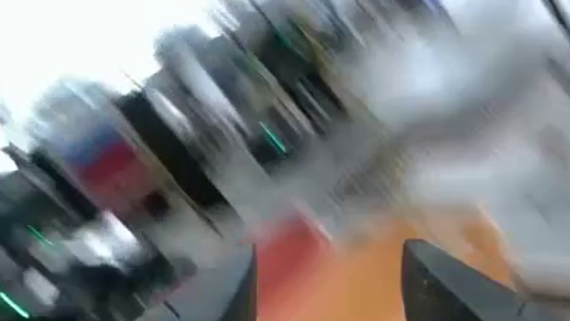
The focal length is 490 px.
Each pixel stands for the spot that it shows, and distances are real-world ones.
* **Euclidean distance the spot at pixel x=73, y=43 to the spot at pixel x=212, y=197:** 4.4 feet
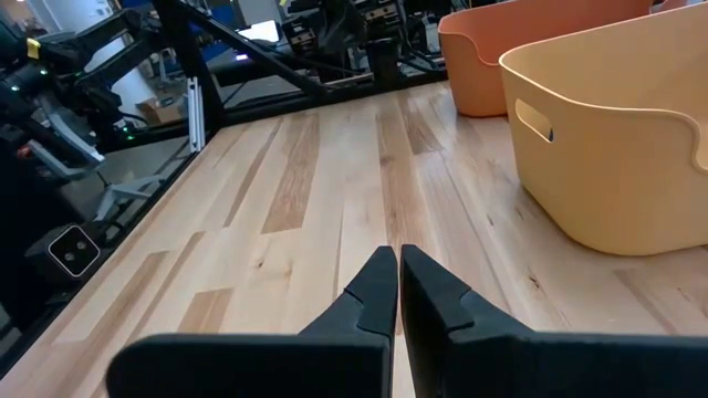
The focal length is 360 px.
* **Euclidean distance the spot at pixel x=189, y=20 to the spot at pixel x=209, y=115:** 0.6 feet
